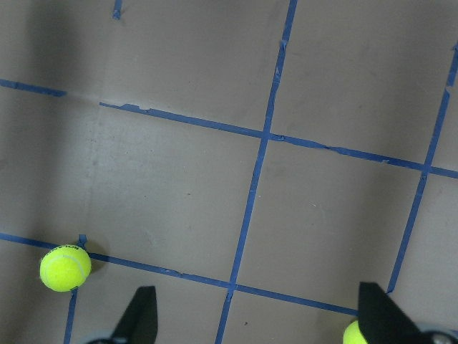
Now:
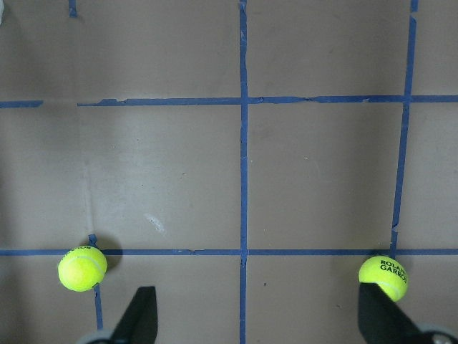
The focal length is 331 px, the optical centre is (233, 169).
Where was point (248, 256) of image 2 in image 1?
[235, 291]
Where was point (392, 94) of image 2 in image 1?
[412, 161]
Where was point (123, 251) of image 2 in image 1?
[109, 259]
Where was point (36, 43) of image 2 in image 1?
[74, 35]
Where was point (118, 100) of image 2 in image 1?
[141, 108]
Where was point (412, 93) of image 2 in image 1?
[432, 164]
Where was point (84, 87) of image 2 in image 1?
[111, 87]
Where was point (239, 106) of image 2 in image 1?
[259, 139]
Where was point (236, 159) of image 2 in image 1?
[244, 191]
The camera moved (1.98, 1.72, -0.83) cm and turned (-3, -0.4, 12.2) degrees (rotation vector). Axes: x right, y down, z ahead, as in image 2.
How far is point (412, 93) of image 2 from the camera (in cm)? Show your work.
In image 1: (432, 164)
Lens distortion: small
Corrected for the turn = (432, 164) rotated by (3, 0.4, -12.2) degrees = (429, 104)
Shift in x = 429 - 412 = 17 px
Pixels from centre = 429 - 233 = 196 px
Depth = (focal length * move right - pixels from centre * move ahead) / shift = (331 * 1.98 - 196 * (-0.83)) / 17 = (655.38 - (-162.68)) / 17 = 818.06 / 17 = 48.1 cm
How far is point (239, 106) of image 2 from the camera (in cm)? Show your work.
In image 1: (259, 139)
Lens distortion: small
Corrected for the turn = (259, 139) rotated by (3, 0.4, -12.2) degrees = (253, 116)
Shift in x = 253 - 239 = 14 px
Pixels from centre = 253 - 233 = 20 px
Depth = (focal length * move right - pixels from centre * move ahead) / shift = (331 * 1.98 - 20 * (-0.83)) / 14 = (655.38 - (-16.6)) / 14 = 671.98 / 14 = 48.0 cm
